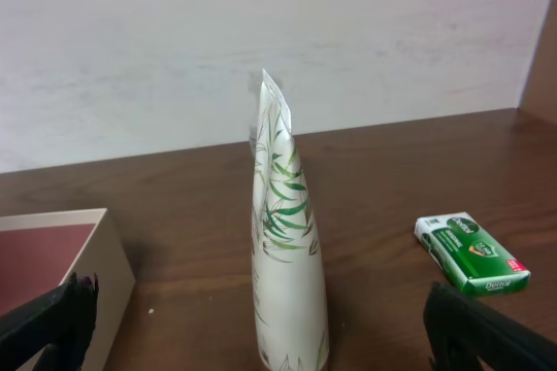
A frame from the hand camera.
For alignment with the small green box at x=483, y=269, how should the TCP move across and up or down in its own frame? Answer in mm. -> 184 mm to the right / 107 mm down.
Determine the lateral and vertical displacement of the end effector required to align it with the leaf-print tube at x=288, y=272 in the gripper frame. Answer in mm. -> 15 mm to the right / 44 mm down.
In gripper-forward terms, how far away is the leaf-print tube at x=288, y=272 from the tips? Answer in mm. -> Approx. 69 mm.
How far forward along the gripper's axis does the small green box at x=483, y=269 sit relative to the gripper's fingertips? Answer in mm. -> Approx. 150 mm.
